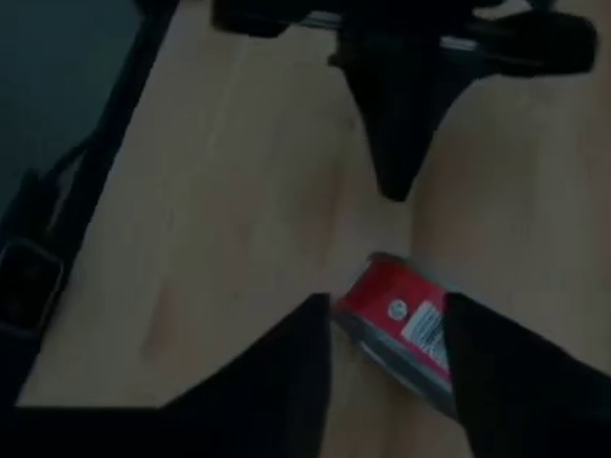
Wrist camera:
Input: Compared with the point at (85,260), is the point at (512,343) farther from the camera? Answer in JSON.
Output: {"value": false}
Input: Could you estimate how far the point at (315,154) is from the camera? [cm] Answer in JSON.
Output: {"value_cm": 30.2}
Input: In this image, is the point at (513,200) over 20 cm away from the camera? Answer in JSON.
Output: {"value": true}
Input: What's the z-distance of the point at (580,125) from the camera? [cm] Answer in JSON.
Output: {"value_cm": 29.5}
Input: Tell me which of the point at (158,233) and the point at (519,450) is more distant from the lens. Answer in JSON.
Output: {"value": "point at (158,233)"}
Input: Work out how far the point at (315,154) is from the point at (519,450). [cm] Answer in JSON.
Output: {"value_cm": 25.1}
